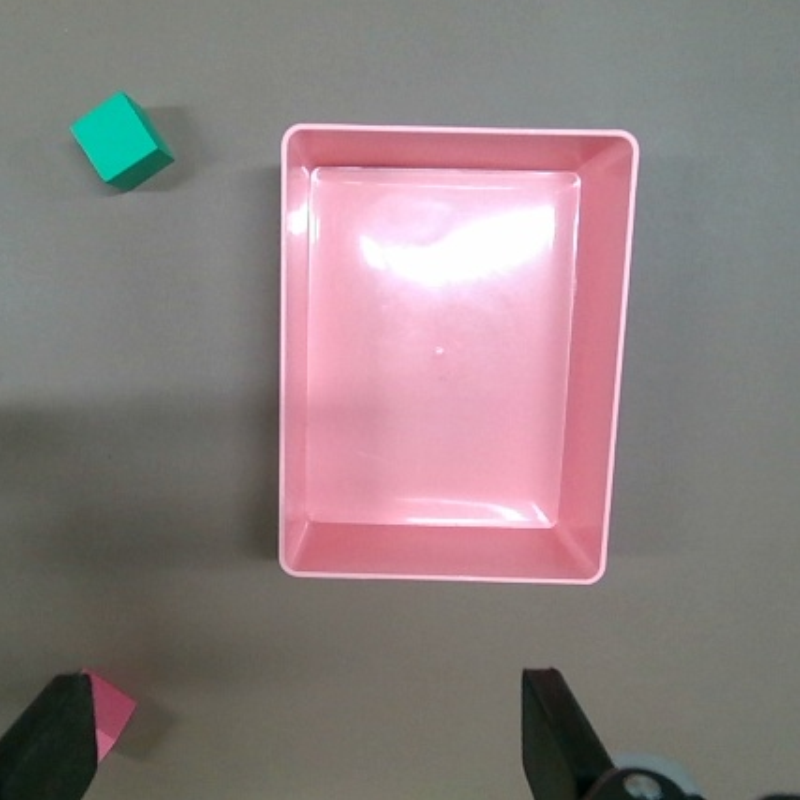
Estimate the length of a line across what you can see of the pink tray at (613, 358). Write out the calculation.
True span ≈ 32.1 cm
Edge pixels: (450, 579), (460, 130)
Span in the image = √((460 − 450)² + (579 − 130)²) = 449 px
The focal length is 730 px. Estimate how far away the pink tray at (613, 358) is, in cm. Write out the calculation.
Distance = focal length × true span / span in the image = 730 × 32.1 / 449 = 52.2 cm
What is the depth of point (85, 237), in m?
0.600
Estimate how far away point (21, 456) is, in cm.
63.6
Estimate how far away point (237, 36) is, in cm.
56.9
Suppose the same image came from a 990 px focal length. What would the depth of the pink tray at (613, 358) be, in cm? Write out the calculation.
Distance = focal length × true span / span in the image = 990 × 32.1 / 449 = 70.8 cm
